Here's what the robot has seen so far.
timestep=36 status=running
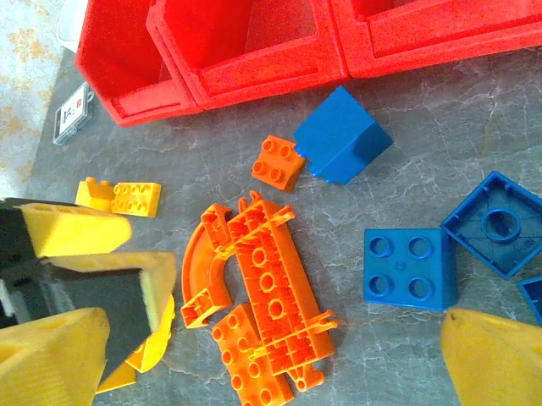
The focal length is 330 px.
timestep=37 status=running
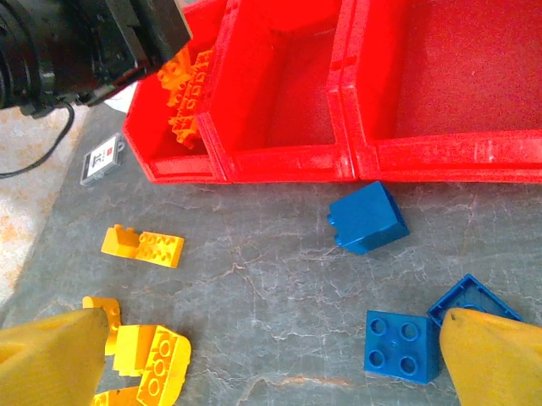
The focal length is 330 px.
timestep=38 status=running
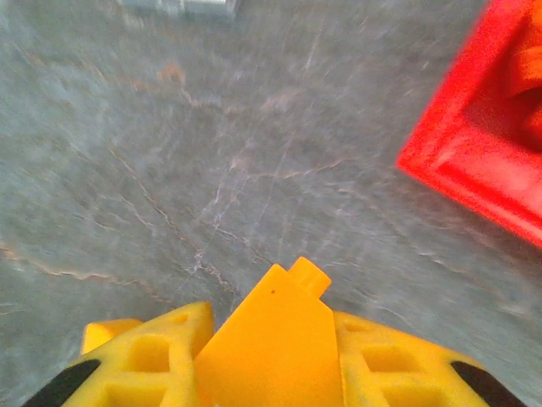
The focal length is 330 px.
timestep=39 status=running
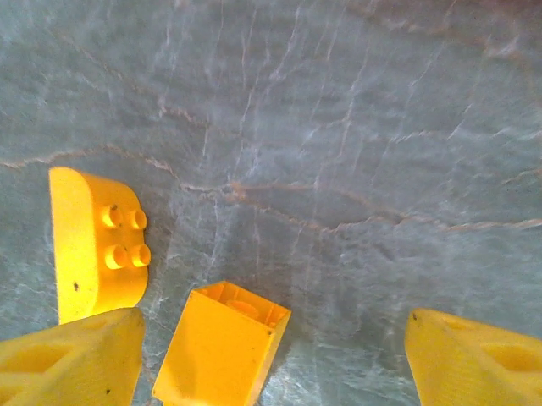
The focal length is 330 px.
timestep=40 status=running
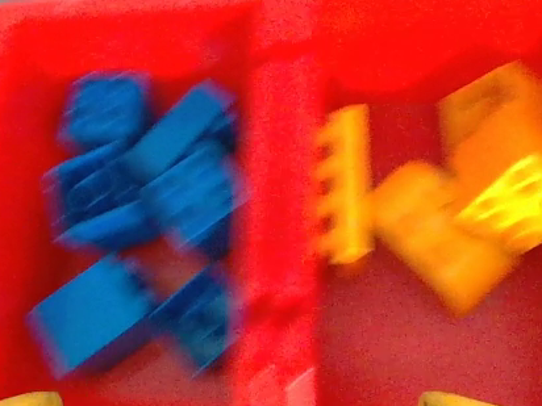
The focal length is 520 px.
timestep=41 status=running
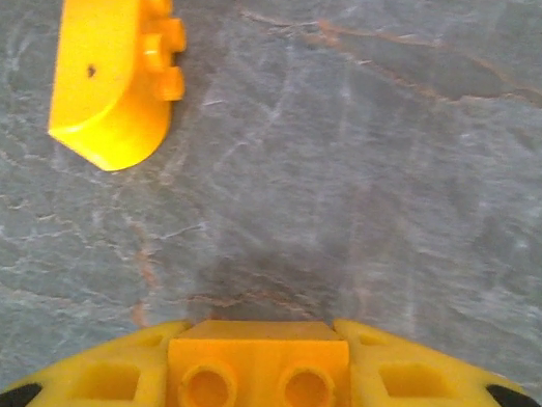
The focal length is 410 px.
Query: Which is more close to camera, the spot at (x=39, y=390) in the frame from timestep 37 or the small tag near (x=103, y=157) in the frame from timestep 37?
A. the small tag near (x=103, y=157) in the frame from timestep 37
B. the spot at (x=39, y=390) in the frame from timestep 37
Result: B.
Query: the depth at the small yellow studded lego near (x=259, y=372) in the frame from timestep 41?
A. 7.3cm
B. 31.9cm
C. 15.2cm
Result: A.
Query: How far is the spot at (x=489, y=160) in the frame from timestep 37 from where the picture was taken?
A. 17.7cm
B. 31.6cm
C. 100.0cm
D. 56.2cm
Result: A.
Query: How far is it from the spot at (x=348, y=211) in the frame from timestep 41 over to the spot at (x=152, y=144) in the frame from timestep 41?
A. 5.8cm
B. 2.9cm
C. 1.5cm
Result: A.
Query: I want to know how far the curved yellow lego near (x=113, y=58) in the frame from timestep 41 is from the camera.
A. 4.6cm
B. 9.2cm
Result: B.
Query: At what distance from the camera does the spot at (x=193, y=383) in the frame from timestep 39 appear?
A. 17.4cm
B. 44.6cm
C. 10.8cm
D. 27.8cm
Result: C.
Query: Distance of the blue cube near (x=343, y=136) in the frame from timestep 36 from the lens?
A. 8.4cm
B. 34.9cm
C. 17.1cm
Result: C.
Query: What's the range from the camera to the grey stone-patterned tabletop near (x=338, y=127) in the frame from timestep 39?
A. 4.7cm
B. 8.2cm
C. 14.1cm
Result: C.
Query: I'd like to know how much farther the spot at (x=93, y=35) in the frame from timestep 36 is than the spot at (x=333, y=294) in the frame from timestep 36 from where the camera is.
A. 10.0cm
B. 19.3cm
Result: A.
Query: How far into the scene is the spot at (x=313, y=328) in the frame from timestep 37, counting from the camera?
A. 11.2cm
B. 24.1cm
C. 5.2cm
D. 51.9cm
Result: B.
